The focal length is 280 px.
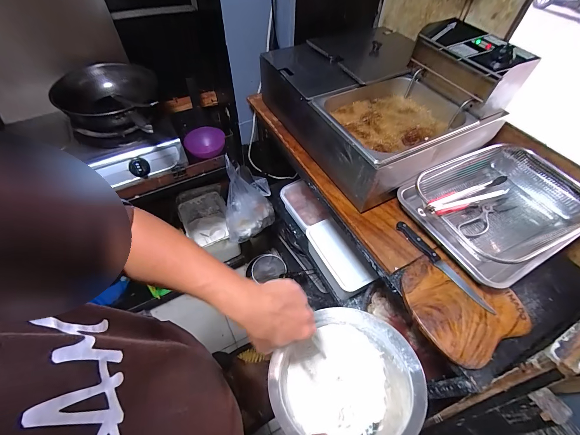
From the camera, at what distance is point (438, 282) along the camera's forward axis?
57.9cm

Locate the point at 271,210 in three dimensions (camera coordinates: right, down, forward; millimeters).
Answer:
(-85, -31, 1255)

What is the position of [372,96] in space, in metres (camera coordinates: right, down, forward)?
(0.230, -0.340, 0.778)

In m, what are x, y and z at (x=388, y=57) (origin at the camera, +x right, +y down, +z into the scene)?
(0.289, -0.468, 0.813)

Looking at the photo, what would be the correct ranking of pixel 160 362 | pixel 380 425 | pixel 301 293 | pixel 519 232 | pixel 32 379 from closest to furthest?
pixel 32 379 → pixel 160 362 → pixel 301 293 → pixel 380 425 → pixel 519 232

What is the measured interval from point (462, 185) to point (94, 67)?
45.40 inches

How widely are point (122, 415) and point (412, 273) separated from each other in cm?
54.0

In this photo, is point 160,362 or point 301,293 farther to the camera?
point 301,293

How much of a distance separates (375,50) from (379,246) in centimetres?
60.5

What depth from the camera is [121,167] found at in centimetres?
85.3

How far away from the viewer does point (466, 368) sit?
0.490 m

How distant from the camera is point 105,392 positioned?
0.233 m

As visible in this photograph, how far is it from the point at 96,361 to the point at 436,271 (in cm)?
59.8

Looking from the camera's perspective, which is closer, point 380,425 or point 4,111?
point 380,425

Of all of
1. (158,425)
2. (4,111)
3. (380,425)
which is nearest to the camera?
(158,425)

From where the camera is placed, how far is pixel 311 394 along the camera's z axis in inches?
22.57

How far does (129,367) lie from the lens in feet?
0.868

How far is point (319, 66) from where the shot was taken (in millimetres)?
800

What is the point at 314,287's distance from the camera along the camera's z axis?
1358 millimetres

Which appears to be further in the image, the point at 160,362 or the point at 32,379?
the point at 160,362

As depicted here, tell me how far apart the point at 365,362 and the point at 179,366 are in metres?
0.416

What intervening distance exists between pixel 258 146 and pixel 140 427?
3.433ft

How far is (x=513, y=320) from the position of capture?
0.532 m
